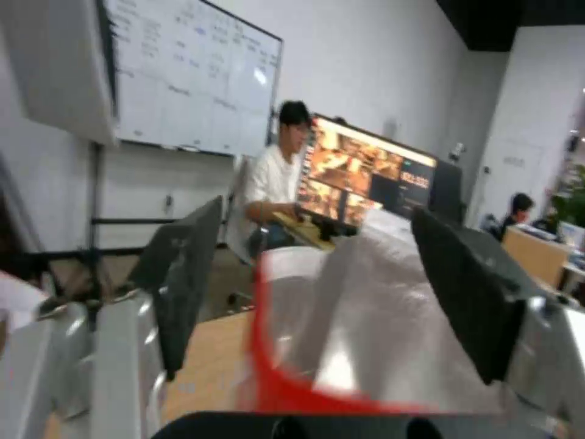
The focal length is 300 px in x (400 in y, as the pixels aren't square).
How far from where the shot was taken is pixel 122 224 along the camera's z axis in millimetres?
2707

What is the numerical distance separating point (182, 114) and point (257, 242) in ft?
4.25

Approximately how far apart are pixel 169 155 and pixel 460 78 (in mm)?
5685

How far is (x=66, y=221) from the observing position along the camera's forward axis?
7.816ft

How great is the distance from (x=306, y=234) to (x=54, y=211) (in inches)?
81.97

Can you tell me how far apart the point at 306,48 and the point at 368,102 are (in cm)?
139.2

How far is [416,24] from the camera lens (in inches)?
185.89

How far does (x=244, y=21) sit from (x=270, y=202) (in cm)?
158.5

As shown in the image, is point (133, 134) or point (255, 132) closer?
point (133, 134)

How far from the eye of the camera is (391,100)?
4.80m

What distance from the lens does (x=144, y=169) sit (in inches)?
106.35

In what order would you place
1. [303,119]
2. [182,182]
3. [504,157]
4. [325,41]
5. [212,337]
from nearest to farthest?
1. [212,337]
2. [303,119]
3. [182,182]
4. [325,41]
5. [504,157]

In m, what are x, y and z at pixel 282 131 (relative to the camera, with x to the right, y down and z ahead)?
(-0.070, -0.489, 2.159)

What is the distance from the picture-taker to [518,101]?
5040 millimetres

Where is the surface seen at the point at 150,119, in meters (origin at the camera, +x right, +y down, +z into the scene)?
(-1.193, -0.643, 2.483)

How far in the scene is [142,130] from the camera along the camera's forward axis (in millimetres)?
2458

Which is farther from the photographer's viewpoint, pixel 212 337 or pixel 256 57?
pixel 256 57

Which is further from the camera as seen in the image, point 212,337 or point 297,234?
point 297,234

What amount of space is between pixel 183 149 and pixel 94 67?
1.62 m

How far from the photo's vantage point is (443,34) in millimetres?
5314

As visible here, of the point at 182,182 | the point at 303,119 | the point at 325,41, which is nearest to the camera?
the point at 303,119

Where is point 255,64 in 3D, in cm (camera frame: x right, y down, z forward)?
(-36.9, -119.2, 300.4)

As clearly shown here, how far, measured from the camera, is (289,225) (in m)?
1.70
